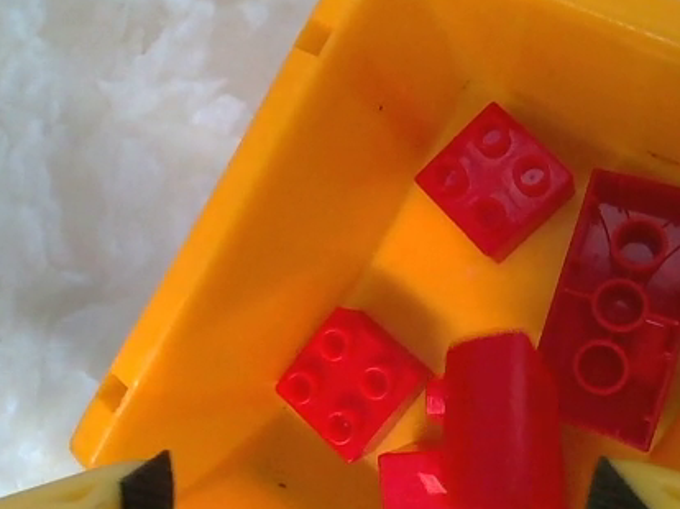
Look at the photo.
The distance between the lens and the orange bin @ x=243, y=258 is 148 mm.
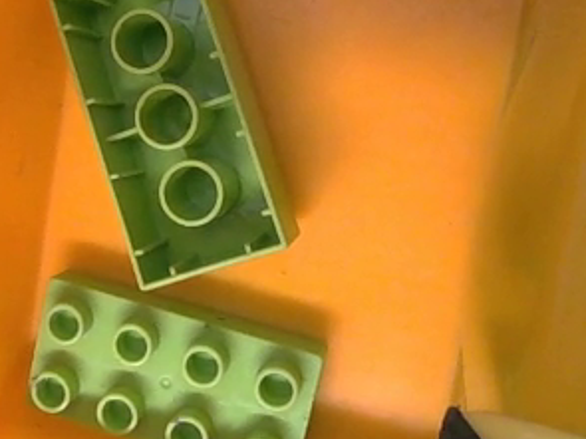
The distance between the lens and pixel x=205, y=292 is 178 mm.
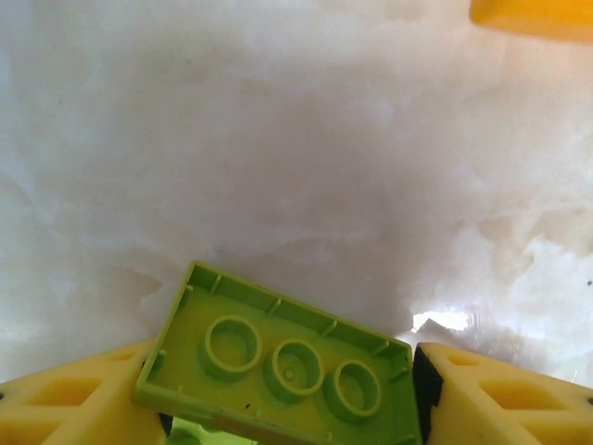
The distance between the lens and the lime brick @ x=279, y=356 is 80 mm.
